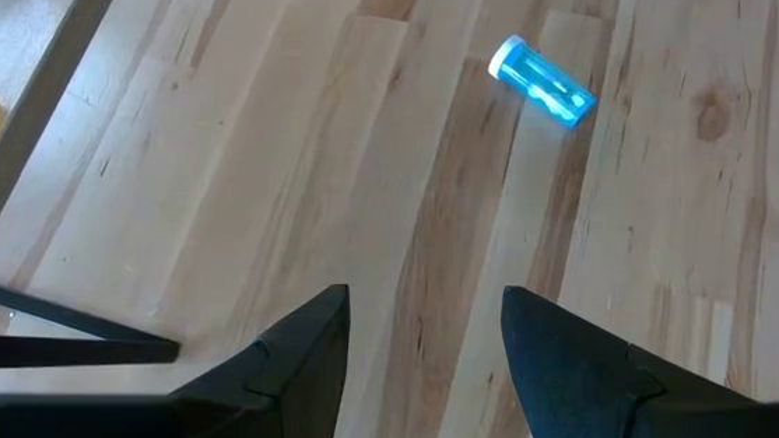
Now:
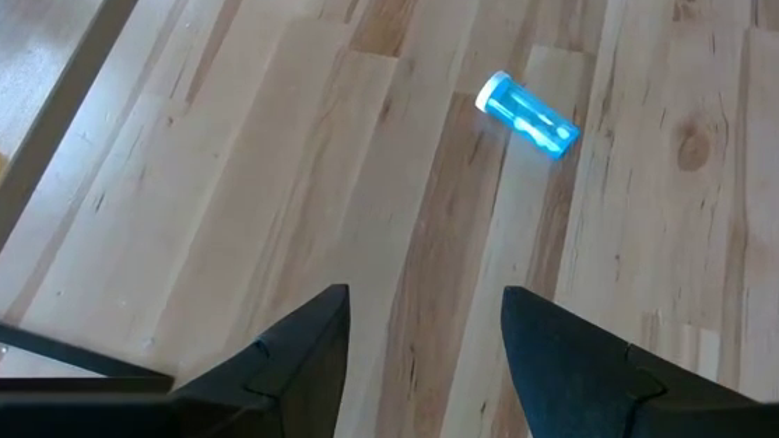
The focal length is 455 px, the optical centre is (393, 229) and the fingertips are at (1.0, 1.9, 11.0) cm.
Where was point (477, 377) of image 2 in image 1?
[485, 346]
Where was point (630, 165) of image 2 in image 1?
[646, 135]
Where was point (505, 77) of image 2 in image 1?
[519, 42]
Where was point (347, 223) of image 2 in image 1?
[355, 192]
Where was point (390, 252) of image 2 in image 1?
[399, 222]
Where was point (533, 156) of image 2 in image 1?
[547, 124]
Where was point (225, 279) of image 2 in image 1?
[232, 248]
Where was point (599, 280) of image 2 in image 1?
[611, 251]
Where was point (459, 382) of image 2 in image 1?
[466, 353]
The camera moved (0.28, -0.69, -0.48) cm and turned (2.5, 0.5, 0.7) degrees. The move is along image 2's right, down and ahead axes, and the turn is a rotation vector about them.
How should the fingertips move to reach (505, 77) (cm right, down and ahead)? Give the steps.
Match in image 1: (519, 42)
Lens distortion: small, but the point shifts too little to triangulate reliably
Estimated depth ≈ 27.9 cm
Right of the camera = (x − centre x) × depth / focal length = (505 − 393) × 27.9 / 455 = 6.9 cm
Down from the camera = (y − centre y) × depth / focal length = (77 − 229) × 27.9 / 455 = -9.3 cm
Offset = (right, down, depth) − fingertips = (6.9, -9.3, 27.9) − (1.0, 1.9, 11.0) = (5.9, -11.2, 16.9) cm
Between the fingers? no
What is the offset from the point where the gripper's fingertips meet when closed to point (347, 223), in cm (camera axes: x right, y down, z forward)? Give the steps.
Match in image 1: (355, 192)
Lens distortion: small
Corrected for the turn = (355, 192) rotated by (-2.5, -0.5, -0.7) degrees = (351, 212)
Parallax in y = 212 − 223 = -11 px
Pixels from centre = 212 − 229 = -17 px
Depth = (focal length × move down − pixels from centre × move ahead) / parallax = (455 × (-0.69) − (-17) × (-0.48)) / (-11) = (-313.95 − 8.16) / (-11) = -322.11 / (-11) = 29.3 cm
Right of the camera = (x − centre x) × depth / focal length = (347 − 393) × 29.3 / 455 = -3.0 cm
Down from the camera = (y − centre y) × depth / focal length = (223 − 229) × 29.3 / 455 = -0.4 cm
Offset = (right, down, depth) − fingertips = (-3.0, -0.4, 29.3) − (1.0, 1.9, 11.0) = (-4.0, -2.3, 18.3) cm
Between the fingers? no
